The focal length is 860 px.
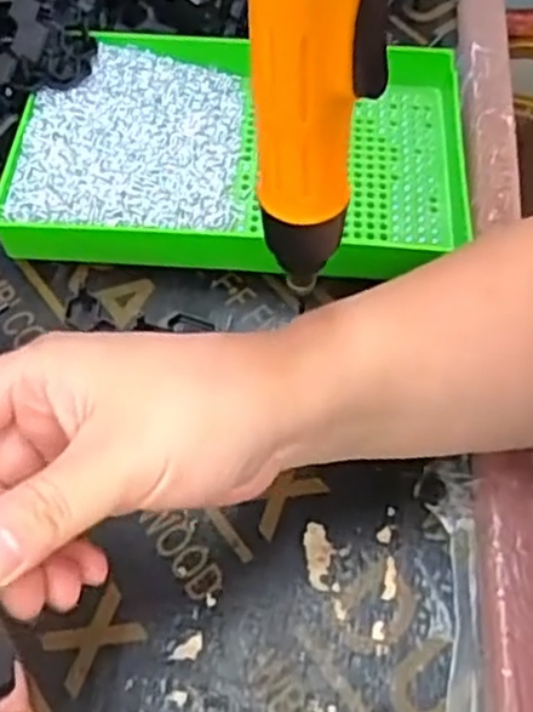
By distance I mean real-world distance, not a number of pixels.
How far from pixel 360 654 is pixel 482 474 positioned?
0.310 feet

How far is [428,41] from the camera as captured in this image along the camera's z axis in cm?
55.1

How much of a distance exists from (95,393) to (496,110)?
34.0 cm

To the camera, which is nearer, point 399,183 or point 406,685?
point 406,685

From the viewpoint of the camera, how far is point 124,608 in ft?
1.26

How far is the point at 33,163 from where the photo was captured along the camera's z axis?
45.0 centimetres

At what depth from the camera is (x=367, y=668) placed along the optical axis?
37.2 cm

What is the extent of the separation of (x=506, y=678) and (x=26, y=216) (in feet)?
0.99

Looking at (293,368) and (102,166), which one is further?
(102,166)

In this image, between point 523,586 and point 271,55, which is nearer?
point 271,55

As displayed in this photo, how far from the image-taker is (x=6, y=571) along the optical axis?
0.27m

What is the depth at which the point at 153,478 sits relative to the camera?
27.8cm

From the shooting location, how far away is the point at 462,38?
21.71 inches

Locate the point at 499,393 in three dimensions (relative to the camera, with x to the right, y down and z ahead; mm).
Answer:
(92, 14, 346)

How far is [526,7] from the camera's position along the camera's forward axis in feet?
3.29

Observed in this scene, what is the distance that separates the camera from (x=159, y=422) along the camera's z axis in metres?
0.28

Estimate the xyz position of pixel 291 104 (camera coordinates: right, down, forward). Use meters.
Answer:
(0.008, -0.077, 0.254)

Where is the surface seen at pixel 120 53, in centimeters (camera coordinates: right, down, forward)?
(-8.7, -18.0, 49.2)

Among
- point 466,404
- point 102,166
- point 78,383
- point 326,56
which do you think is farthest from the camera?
point 102,166

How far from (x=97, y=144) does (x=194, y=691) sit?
27.1 centimetres

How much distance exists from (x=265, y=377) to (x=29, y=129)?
0.25 meters

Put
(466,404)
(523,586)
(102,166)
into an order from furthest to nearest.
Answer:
1. (102,166)
2. (523,586)
3. (466,404)

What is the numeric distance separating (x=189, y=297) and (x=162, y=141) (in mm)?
90
